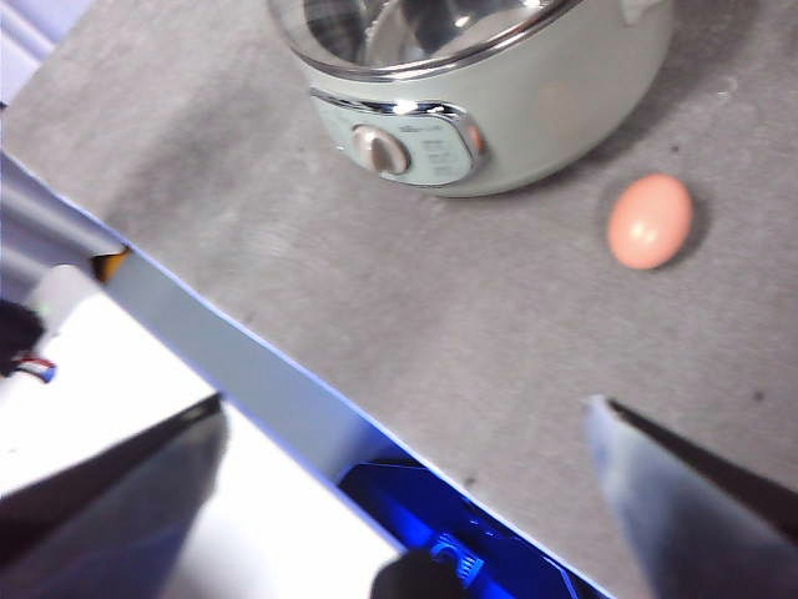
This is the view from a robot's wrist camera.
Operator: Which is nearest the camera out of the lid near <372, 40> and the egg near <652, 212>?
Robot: the egg
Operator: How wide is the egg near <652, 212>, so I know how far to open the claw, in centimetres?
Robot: 4.3 centimetres
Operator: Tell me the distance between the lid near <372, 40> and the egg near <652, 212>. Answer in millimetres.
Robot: 260 millimetres
